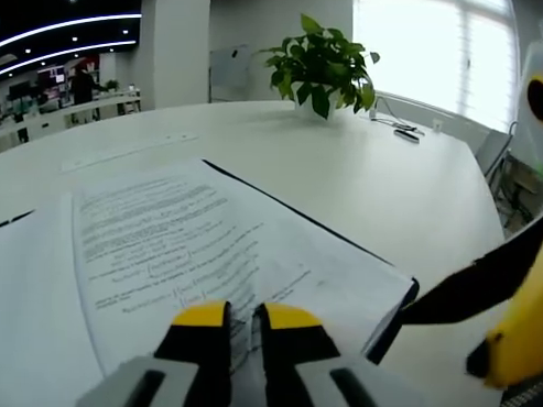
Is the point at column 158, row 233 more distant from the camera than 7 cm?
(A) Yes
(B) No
A
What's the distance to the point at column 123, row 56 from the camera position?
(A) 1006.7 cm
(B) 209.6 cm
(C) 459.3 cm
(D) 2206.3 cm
C
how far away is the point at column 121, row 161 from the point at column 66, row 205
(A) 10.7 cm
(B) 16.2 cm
B
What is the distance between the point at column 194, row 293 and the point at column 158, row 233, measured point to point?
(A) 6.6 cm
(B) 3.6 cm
A
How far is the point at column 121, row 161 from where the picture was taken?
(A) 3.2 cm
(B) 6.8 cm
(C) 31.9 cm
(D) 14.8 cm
C
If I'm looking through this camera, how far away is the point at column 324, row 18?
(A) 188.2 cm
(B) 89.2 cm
A
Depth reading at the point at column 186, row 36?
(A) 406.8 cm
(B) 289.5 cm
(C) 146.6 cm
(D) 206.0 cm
D
